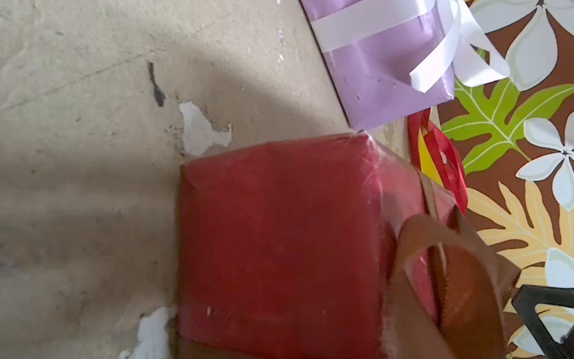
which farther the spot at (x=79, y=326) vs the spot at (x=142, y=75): the spot at (x=142, y=75)
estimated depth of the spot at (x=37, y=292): 111 millimetres
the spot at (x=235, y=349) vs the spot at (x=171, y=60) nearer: the spot at (x=235, y=349)
